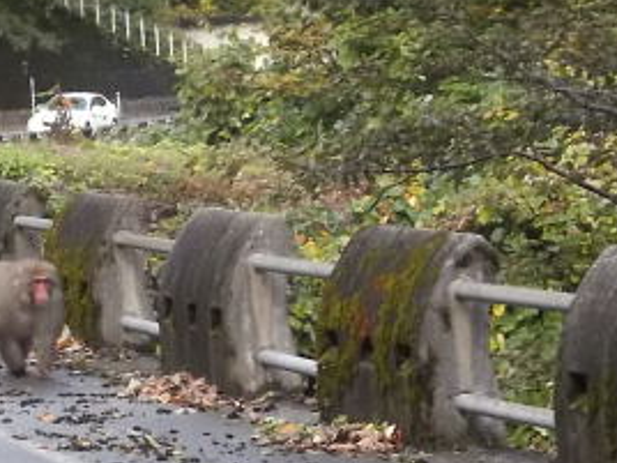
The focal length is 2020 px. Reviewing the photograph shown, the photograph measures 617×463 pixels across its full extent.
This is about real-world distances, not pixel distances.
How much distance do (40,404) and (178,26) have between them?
6372 cm

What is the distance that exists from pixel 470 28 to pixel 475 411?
7.46ft

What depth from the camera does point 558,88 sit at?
34.3 feet

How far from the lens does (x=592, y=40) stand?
10.7 meters

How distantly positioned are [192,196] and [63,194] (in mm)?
1655

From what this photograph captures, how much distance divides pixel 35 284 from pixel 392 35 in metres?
2.69

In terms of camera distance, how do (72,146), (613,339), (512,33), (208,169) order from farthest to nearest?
(72,146) → (208,169) → (512,33) → (613,339)

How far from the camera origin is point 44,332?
42.0ft

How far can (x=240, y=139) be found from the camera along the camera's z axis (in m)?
27.1

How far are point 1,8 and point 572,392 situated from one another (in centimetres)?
5875

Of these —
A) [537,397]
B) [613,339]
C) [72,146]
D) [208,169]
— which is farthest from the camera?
[72,146]

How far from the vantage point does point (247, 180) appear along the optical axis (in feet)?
76.4

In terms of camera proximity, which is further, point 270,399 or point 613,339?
point 270,399

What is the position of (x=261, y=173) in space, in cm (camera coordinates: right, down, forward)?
(-54, -66, 2317)

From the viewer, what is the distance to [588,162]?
40.7ft

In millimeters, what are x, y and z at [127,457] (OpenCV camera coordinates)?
(-889, 1111, 9877)

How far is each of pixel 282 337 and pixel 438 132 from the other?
174cm

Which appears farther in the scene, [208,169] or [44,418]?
[208,169]

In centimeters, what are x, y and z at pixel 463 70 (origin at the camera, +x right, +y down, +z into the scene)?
(84, -87, 1096)

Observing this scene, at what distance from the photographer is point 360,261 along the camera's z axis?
1037cm

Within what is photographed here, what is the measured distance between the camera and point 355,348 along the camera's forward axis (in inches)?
405

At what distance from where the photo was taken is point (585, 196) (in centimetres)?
1653

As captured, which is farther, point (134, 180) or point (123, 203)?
point (134, 180)
